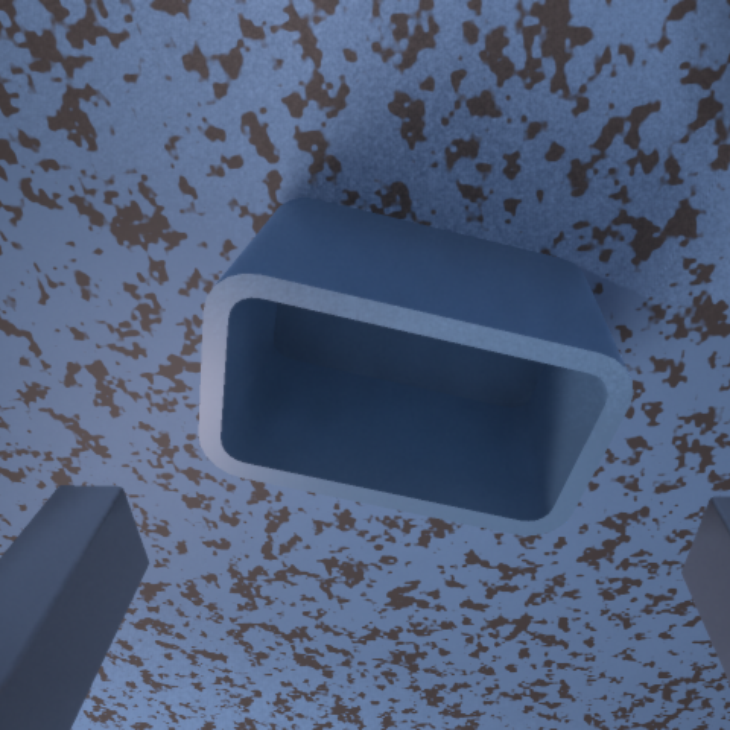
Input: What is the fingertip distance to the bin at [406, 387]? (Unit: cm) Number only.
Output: 9.1
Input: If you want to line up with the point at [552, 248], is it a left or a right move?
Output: right
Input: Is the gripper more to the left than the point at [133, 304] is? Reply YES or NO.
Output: NO
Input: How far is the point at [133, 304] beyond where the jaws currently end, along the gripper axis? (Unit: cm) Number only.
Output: 9.4
